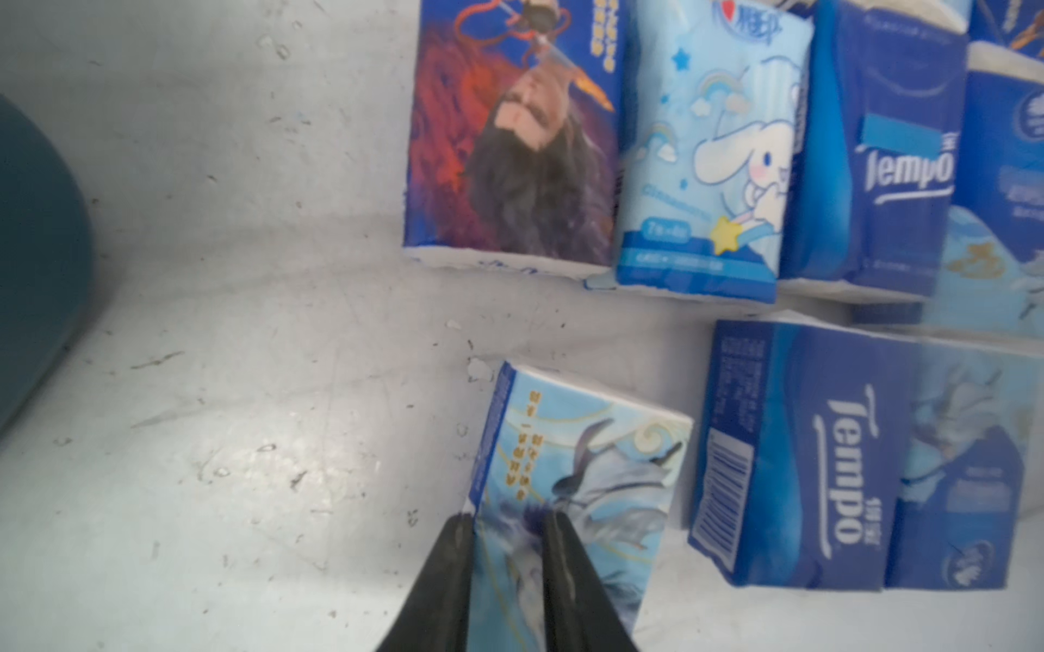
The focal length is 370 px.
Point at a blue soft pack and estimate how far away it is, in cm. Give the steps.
Position in the image: (806, 415)
Edge pixels: (787, 585), (818, 325)
Size in pixels = sqrt((818 - 787)^2 + (585 - 325)^2) = 262 px
True size: about 7.0 cm
Distance from the camera = focal length * true size / size in pixels = 370 * 7.0 / 262 = 9.9 cm
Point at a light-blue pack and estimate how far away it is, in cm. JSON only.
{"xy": [715, 55], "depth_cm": 9.1}
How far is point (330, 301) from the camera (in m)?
0.108
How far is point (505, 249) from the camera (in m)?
0.085
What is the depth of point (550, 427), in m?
0.089
